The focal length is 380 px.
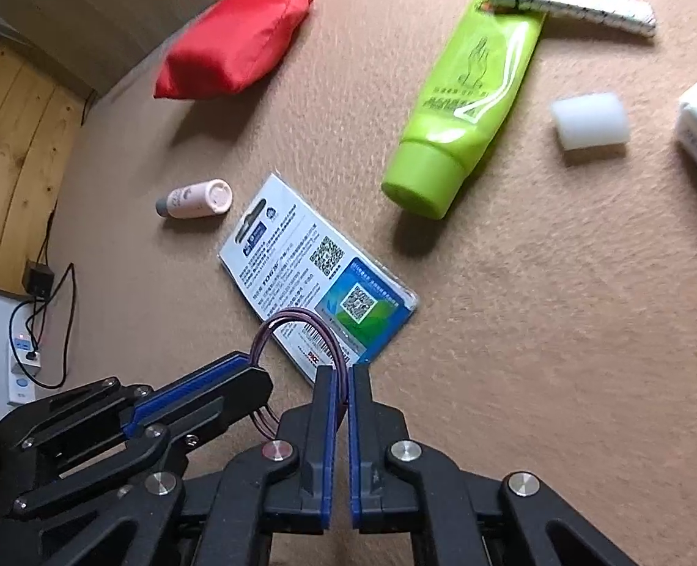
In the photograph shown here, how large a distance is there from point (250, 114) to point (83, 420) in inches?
8.17

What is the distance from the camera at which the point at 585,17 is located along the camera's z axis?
0.11 meters

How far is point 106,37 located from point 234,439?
57.3 cm

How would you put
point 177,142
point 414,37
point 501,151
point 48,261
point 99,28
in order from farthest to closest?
point 48,261
point 99,28
point 177,142
point 414,37
point 501,151

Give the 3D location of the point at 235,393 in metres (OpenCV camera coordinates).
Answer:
(-0.041, 0.040, 0.128)

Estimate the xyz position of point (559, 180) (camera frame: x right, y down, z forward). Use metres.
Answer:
(0.080, -0.039, 0.124)

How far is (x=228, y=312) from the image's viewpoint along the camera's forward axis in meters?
0.20

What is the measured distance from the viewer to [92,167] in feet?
1.37

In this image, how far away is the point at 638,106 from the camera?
10.7cm

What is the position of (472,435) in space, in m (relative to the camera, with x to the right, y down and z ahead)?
(0.045, 0.055, 0.124)

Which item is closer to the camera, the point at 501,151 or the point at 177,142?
the point at 501,151

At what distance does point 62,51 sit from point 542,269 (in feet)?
2.35

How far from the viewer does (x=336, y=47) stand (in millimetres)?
201

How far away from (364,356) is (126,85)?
1.773ft

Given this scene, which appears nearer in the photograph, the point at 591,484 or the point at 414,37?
the point at 591,484

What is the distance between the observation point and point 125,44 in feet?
1.31

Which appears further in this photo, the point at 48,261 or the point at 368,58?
the point at 48,261

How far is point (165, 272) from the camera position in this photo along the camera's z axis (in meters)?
0.25

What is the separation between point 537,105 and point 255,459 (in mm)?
161

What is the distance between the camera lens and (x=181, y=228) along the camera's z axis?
0.806ft

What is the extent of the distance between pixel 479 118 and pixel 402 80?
64 millimetres

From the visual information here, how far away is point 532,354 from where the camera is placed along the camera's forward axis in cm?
11.9

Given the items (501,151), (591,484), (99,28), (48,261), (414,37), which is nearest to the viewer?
(591,484)
